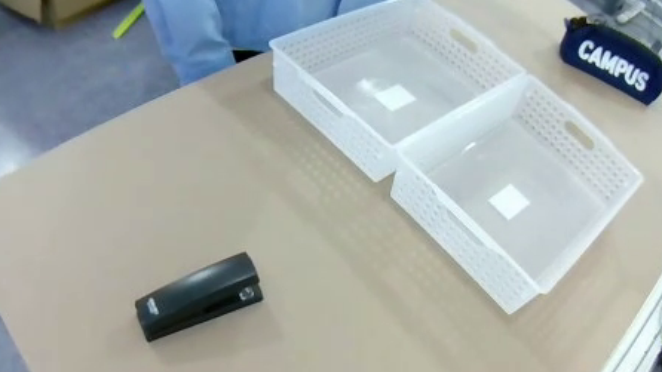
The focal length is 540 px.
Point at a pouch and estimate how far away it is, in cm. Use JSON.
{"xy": [615, 61], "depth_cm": 77.6}
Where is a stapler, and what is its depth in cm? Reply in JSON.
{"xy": [199, 297], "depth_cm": 47.6}
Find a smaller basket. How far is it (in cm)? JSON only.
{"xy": [385, 86], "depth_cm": 70.7}
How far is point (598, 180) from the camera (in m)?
0.633
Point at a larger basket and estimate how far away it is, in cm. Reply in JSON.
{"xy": [520, 190], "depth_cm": 63.8}
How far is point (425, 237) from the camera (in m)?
0.586
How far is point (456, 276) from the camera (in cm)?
56.3
